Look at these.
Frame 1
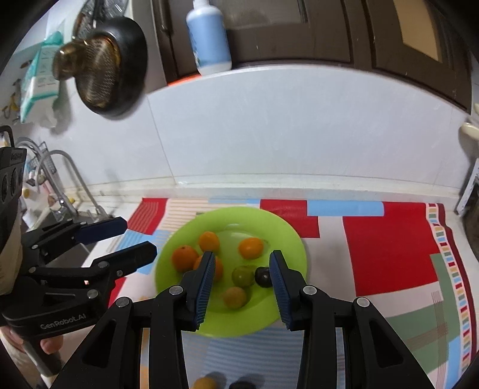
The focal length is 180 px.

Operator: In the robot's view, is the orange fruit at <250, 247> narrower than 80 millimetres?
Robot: Yes
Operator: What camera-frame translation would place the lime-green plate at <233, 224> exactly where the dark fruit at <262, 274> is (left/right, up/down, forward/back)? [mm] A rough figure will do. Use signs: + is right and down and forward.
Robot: (+39, +52, -96)
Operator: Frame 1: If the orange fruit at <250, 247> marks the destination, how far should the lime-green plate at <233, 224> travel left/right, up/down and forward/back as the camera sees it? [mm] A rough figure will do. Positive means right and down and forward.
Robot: (+26, +26, -61)
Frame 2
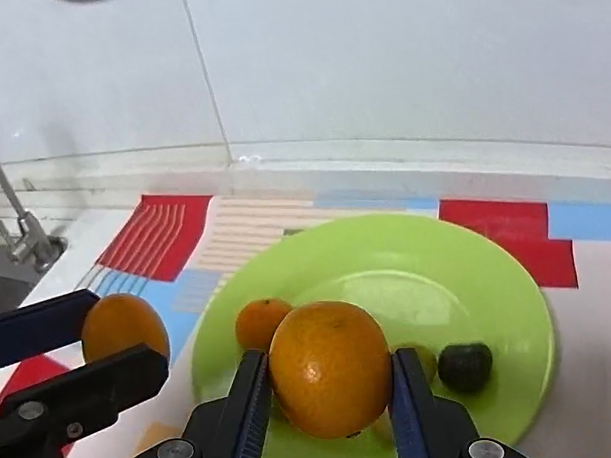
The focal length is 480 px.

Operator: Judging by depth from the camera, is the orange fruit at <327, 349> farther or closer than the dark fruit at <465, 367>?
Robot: closer
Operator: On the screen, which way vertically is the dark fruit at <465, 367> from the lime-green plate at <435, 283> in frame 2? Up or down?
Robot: down
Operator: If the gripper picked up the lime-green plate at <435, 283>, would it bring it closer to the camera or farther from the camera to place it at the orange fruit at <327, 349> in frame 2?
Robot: closer
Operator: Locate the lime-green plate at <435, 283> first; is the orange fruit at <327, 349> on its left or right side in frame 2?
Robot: left
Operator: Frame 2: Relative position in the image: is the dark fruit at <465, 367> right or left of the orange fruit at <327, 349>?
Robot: right
